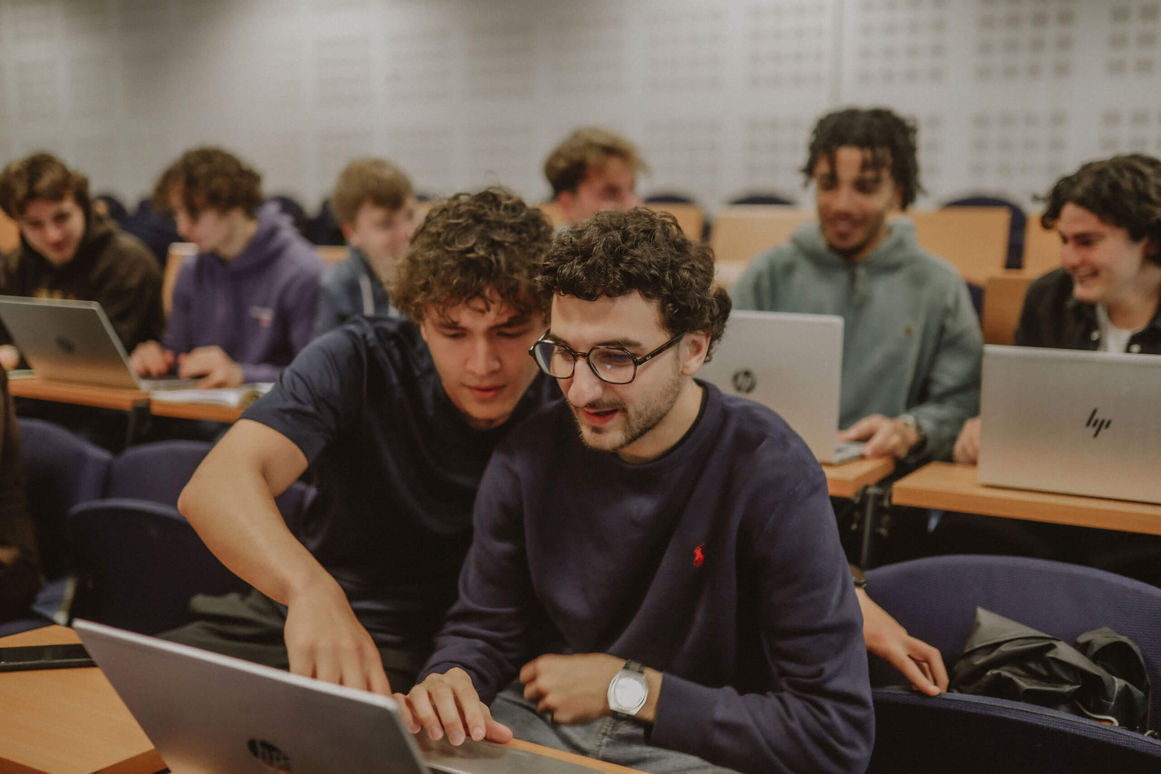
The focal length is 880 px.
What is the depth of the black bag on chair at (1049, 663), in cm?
117.0
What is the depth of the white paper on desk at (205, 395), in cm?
258.4
